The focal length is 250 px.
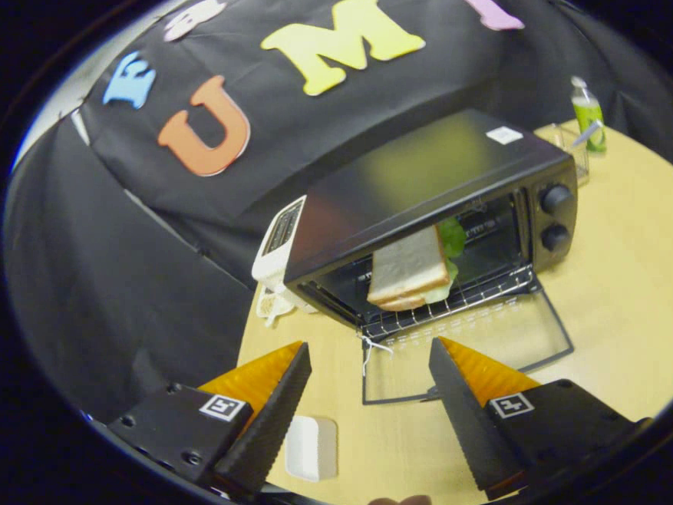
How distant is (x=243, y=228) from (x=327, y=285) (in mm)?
596

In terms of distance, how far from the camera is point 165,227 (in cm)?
76.5

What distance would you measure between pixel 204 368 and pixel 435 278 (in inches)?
36.00

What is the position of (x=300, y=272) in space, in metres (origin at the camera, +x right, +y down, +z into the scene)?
(-0.036, 0.022, 0.248)

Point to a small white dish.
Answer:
[311, 447]

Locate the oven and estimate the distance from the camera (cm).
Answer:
(426,189), 21.8 cm

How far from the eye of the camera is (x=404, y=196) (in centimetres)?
23.0

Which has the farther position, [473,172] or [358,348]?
[358,348]

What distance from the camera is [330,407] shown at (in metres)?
0.31

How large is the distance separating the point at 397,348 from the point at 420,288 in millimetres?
129

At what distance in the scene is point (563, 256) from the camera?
0.25m

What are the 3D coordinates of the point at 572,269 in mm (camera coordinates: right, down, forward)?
(317, 27, 228)

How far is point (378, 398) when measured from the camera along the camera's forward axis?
10.83 inches

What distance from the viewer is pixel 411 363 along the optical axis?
0.964 ft

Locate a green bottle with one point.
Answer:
(587,113)

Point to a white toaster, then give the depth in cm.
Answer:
(278, 244), 41.5 cm

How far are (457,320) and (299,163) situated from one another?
0.57 metres

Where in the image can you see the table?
(641, 275)

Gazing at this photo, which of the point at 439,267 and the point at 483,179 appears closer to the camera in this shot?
the point at 483,179

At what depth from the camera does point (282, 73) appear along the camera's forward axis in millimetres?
480

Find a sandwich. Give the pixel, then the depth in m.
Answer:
(409, 269), 0.277 m

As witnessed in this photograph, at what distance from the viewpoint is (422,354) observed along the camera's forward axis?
11.59 inches

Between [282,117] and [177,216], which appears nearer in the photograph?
[282,117]
